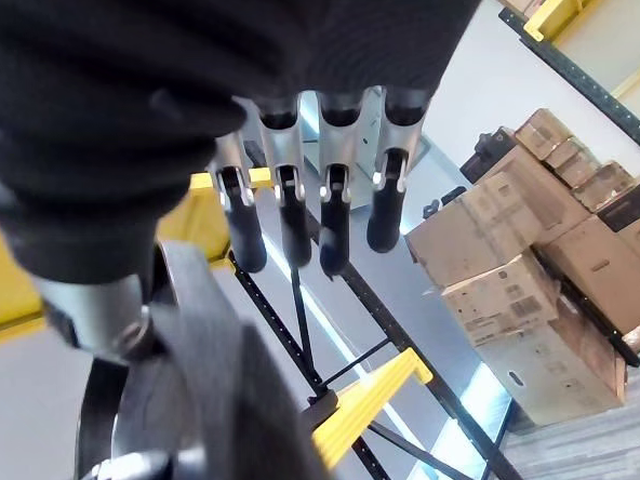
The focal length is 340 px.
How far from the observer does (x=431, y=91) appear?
0.102 m

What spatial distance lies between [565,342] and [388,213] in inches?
50.08

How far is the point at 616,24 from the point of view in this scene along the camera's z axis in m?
1.345

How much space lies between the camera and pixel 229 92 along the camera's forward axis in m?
0.080

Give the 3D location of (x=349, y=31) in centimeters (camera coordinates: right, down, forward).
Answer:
(0.6, -4.4, 7.5)

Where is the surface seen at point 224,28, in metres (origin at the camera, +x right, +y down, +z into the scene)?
(-0.017, -0.037, 0.062)

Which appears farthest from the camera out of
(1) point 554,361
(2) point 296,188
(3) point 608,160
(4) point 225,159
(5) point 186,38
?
(3) point 608,160

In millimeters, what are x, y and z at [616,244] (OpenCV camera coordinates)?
(1088, 20, 1292)

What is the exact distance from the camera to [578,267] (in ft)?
4.504

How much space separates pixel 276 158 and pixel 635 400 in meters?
1.480

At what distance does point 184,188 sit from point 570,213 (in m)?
1.614

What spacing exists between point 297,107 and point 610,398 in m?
1.422

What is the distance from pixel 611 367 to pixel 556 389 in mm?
179

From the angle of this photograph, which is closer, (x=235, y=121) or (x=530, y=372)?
(x=235, y=121)

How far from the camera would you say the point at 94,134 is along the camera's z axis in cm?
7.8

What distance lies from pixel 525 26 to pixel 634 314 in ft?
3.579

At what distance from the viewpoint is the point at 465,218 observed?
4.252 feet

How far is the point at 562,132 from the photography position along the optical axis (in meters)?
1.371

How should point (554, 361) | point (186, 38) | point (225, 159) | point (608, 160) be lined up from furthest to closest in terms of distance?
point (608, 160), point (554, 361), point (225, 159), point (186, 38)

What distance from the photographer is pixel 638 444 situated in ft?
3.037

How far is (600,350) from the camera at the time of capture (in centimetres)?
113.4

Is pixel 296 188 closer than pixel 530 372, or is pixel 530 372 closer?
pixel 296 188

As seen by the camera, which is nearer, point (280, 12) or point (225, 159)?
point (280, 12)
